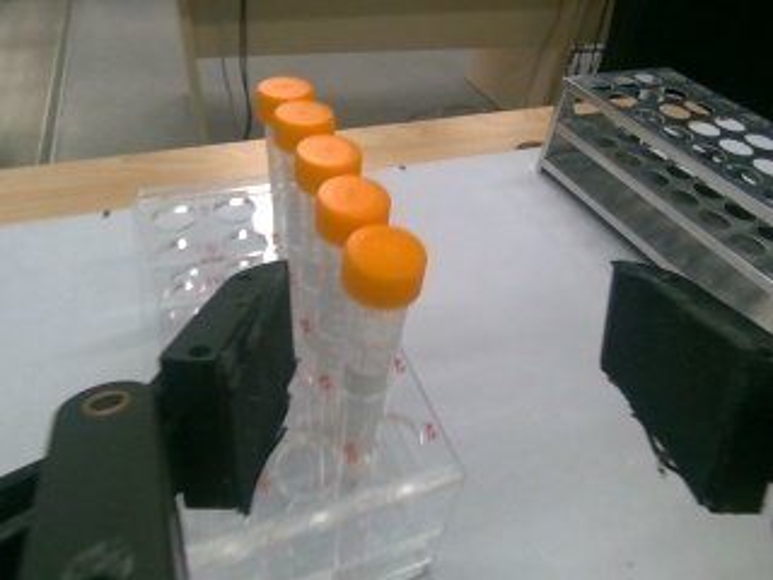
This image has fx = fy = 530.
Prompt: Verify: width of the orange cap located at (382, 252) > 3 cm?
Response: no

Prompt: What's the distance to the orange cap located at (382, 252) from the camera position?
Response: 12.8 cm

